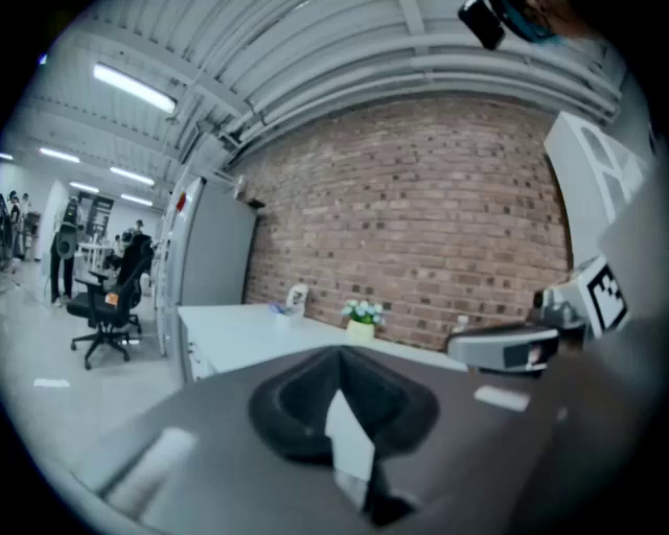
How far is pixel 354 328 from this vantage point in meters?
0.685

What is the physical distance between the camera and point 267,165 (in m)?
1.424

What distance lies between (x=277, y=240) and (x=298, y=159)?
2.450ft

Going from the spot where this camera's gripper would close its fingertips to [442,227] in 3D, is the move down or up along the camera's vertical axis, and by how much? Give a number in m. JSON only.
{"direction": "up", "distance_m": 0.249}

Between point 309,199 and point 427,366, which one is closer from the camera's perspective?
point 427,366

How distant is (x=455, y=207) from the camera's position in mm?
633

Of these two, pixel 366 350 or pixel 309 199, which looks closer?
pixel 366 350

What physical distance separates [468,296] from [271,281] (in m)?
1.217

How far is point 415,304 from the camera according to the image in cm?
68.1

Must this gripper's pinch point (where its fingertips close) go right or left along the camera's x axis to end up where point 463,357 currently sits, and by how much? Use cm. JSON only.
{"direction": "right", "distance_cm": 11.6}

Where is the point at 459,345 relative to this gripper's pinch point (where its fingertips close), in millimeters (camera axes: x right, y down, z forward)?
(111, 21, 10)

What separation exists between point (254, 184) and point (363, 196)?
4.254 ft

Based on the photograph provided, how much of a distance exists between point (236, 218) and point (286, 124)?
1352mm

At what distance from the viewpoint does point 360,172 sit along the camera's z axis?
894 mm

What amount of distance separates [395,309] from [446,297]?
0.245m

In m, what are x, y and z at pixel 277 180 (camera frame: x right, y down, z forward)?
(-0.530, -0.804, 1.281)

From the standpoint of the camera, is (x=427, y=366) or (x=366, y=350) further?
(x=366, y=350)

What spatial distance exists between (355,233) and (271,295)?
760 millimetres

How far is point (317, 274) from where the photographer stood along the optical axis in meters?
0.950

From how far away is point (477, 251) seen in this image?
0.574 m

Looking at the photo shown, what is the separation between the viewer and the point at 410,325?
2.227ft

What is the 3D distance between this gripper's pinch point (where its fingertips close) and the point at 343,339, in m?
0.627

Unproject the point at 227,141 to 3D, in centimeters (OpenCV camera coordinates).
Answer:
(-145.0, -170.0, 152.0)

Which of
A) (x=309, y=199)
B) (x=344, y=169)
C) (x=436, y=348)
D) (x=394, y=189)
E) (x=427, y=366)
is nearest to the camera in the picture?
(x=427, y=366)

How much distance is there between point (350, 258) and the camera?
86.1 cm

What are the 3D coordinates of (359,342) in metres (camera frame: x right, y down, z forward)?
(0.103, 0.328, 0.654)

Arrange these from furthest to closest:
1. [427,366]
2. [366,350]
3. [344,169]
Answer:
[344,169] → [366,350] → [427,366]
